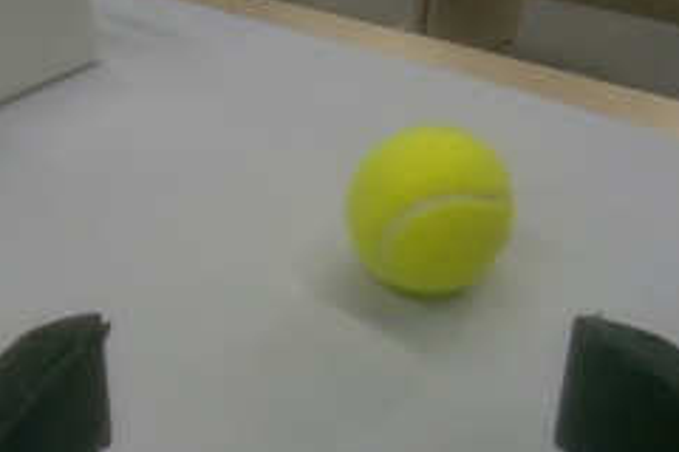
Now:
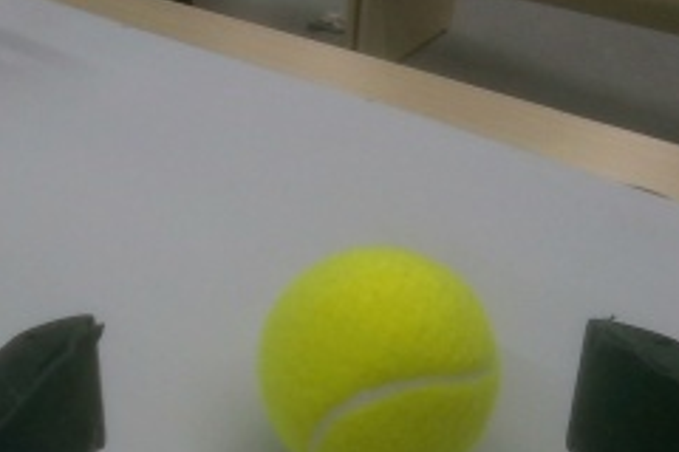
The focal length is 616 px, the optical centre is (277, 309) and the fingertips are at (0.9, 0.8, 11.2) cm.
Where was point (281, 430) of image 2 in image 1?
[358, 247]
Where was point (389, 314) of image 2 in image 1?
[437, 156]
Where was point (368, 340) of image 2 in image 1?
[423, 170]
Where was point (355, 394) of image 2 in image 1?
[413, 205]
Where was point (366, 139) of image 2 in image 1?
[427, 91]
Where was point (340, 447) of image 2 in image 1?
[402, 244]
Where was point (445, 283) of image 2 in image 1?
[477, 142]
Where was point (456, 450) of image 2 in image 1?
[481, 252]
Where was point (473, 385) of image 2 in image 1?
[492, 206]
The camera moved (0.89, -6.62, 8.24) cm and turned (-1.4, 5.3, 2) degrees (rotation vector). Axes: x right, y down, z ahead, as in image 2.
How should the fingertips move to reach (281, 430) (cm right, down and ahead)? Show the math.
Match in image 1: (358, 247)
Lens distortion: small
Corrected for the turn = (358, 247) rotated by (1.4, -5.3, -2) degrees = (298, 230)
Parallax in y = 230 − 430 = -200 px
Pixels from centre = 230 − 309 = -79 px
Depth = (focal length × move down − pixels from centre × move ahead) / parallax = (616 × (-6.62) − (-79) × 8.24) / (-200) = (-4077.92 − (-650.96)) / (-200) = -3426.96 / (-200) = 17.1 cm
Right of the camera = (x − centre x) × depth / focal length = (281 − 277) × 17.1 / 616 = 0.1 cm
Down from the camera = (y − centre y) × depth / focal length = (430 − 309) × 17.1 / 616 = 3.4 cm
Offset = (right, down, depth) − fingertips = (0.1, 3.4, 17.1) − (0.9, 0.8, 11.2) = (-0.8, 2.6, 5.9) cm
Between the fingers? no
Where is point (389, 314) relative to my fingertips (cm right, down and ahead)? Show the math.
Match in image 1: (437, 156)
Lens distortion: small
Corrected for the turn = (437, 156) rotated by (1.4, -5.3, -2) degrees = (373, 139)
Parallax in y = 139 − 314 = -175 px
Pixels from centre = 139 − 309 = -170 px
Depth = (focal length × move down − pixels from centre × move ahead) / parallax = (616 × (-6.62) − (-170) × 8.24) / (-175) = (-4077.92 − (-1400.8)) / (-175) = -2677.12 / (-175) = 15.3 cm
Right of the camera = (x − centre x) × depth / focal length = (389 − 277) × 15.3 / 616 = 2.8 cm
Down from the camera = (y − centre y) × depth / focal length = (314 − 309) × 15.3 / 616 = 0.1 cm
Offset = (right, down, depth) − fingertips = (2.8, 0.1, 15.3) − (0.9, 0.8, 11.2) = (1.9, -0.7, 4.1) cm
Between the fingers? no
